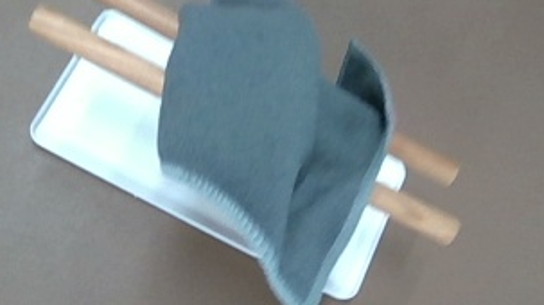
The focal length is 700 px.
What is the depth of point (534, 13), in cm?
56.4
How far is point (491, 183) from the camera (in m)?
0.52
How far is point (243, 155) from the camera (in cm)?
32.7
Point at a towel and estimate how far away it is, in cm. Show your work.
Pixel: (282, 144)
Endpoints: (161, 105), (370, 187)
Size in the image = √((370 − 161)² + (187 − 105)²) = 225 px
Real size ≈ 10.8 cm
Depth = focal length × real size ÷ size in the image = 700 × 10.8 ÷ 225 = 33.6 cm
